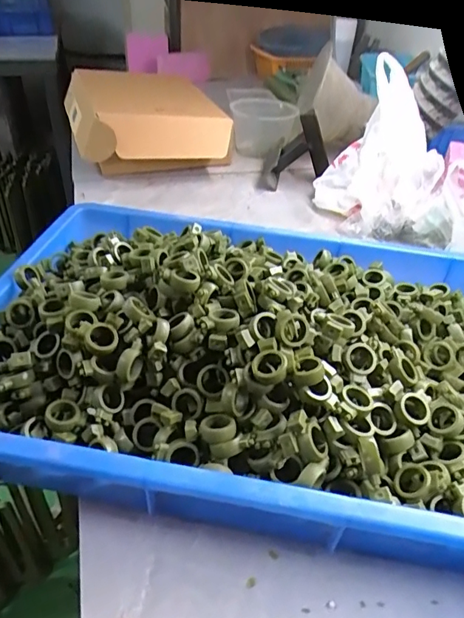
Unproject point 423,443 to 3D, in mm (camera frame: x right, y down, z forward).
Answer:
(149, 105, 367)

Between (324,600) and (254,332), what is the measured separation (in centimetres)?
19.9

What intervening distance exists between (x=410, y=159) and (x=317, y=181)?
0.17m

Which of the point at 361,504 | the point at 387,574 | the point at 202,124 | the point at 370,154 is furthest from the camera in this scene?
the point at 202,124

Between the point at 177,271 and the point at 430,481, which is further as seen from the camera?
the point at 177,271

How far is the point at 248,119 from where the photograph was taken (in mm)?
972

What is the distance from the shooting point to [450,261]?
575 millimetres

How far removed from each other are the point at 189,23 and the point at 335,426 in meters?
1.24

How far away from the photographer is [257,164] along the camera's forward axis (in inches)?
37.37

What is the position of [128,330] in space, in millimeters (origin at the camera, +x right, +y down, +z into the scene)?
(-88, 18, 400)

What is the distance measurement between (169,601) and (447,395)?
26.6 centimetres

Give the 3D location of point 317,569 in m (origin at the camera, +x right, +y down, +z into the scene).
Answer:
(0.064, 0.195, 0.351)

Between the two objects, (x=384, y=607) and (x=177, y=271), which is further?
(x=177, y=271)

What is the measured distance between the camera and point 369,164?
712 mm

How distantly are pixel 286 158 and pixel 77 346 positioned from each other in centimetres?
59.9

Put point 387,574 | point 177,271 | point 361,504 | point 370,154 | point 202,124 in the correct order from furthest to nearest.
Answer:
point 202,124 → point 370,154 → point 177,271 → point 387,574 → point 361,504

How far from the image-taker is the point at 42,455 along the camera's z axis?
0.33 m

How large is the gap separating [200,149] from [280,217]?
21.5 centimetres

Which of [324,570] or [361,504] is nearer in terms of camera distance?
[361,504]

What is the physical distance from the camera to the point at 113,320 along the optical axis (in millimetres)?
407

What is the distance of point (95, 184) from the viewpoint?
2.720 feet

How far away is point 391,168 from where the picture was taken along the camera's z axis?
0.70m

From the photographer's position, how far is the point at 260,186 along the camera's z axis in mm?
865
